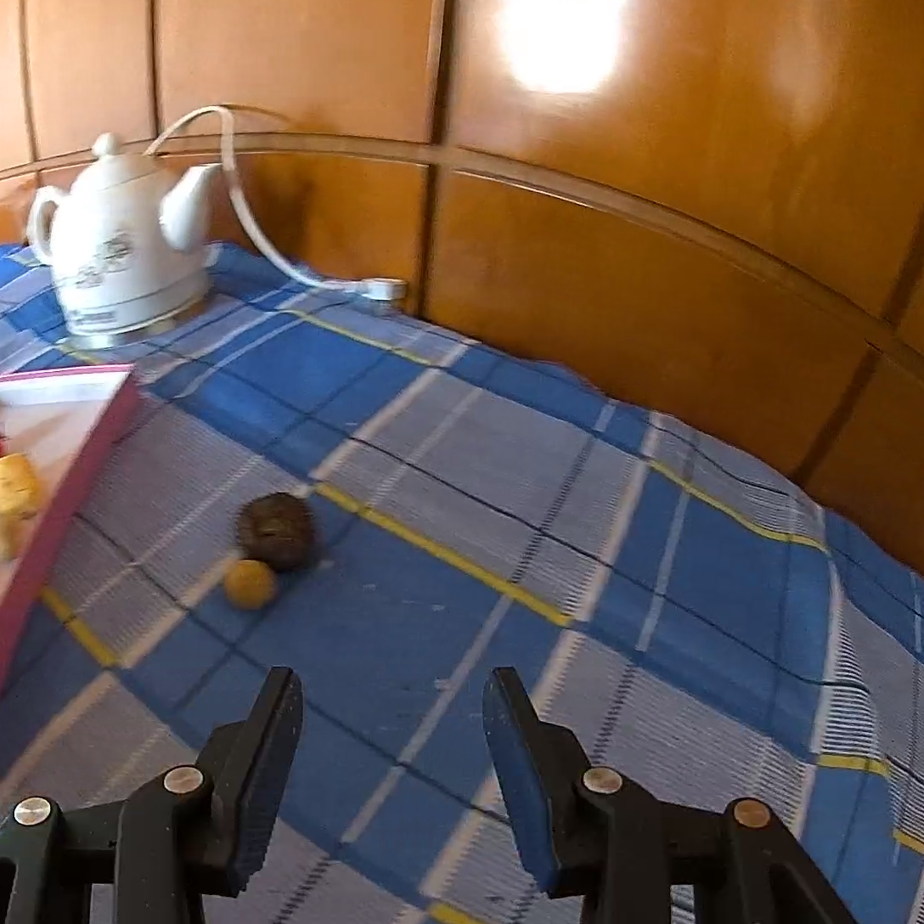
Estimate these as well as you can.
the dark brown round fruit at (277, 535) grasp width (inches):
1.6
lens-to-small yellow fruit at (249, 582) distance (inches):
9.4
